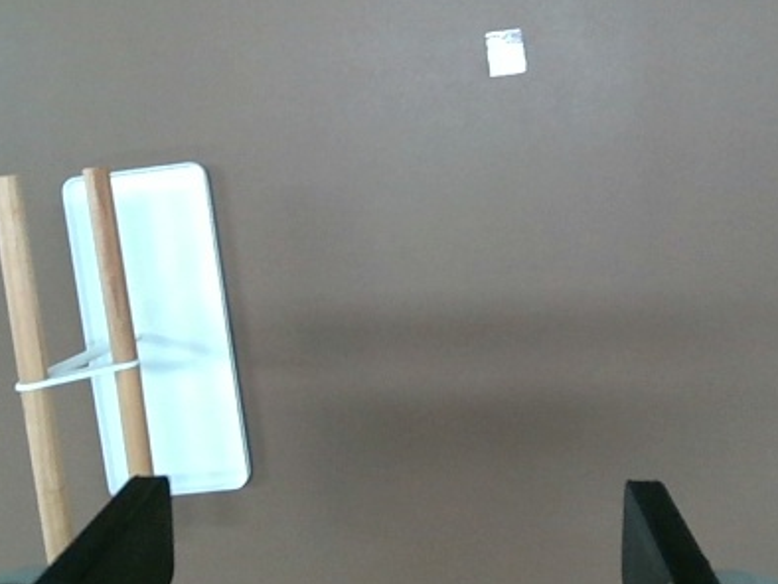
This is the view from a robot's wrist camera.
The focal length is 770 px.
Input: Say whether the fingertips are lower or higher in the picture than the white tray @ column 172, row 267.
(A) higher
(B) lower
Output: (B)
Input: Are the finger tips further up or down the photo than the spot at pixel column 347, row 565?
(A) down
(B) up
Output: (B)
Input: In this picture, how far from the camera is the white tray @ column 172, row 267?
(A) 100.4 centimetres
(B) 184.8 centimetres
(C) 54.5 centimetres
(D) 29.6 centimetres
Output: (C)
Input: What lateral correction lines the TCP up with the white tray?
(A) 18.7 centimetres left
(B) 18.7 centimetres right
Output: (A)
